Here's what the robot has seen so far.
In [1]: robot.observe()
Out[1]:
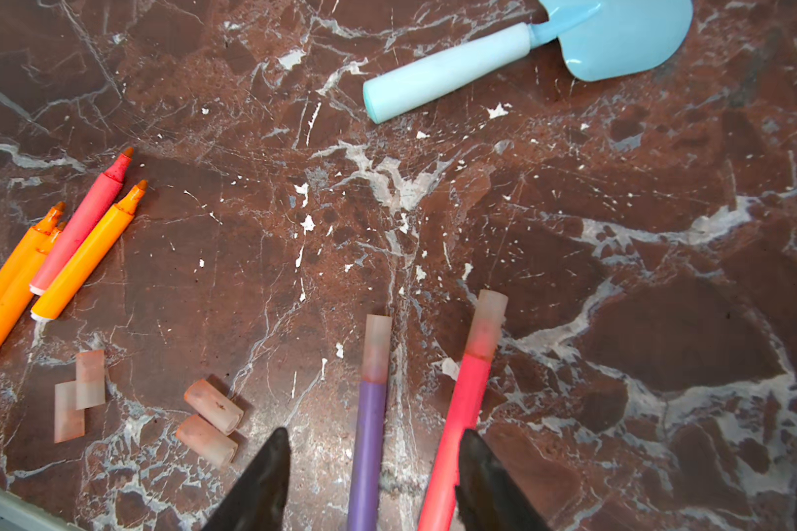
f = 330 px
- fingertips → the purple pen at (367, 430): 4.0 inches
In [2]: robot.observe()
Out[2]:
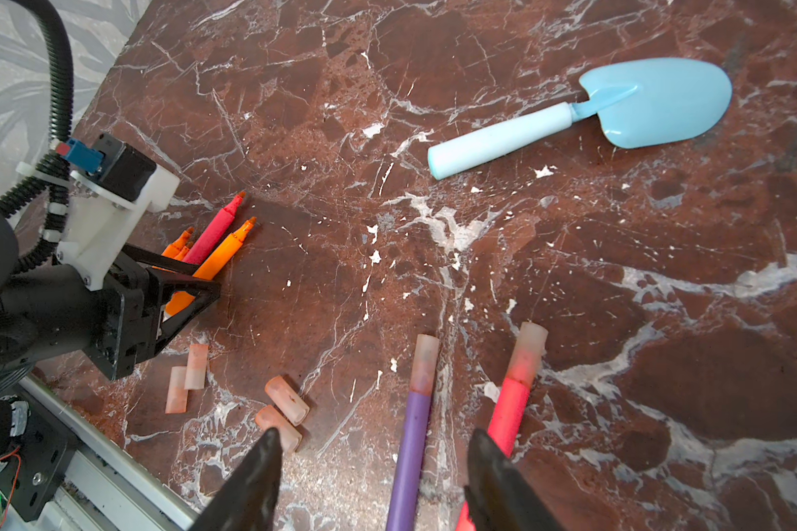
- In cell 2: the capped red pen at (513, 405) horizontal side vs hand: right
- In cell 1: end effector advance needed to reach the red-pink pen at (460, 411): 2.4 inches
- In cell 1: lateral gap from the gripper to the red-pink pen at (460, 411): 2.0 inches right
